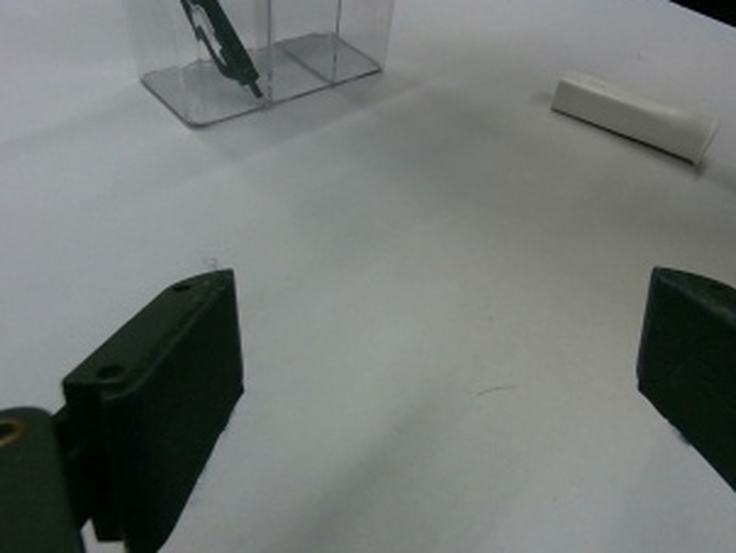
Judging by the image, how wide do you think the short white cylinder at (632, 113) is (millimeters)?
About 24 millimeters.

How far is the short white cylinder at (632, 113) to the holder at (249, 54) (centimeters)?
roughly 21 centimeters

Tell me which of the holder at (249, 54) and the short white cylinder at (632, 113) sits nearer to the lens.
Should be the holder.

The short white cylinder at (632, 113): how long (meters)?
It's 0.09 meters long.

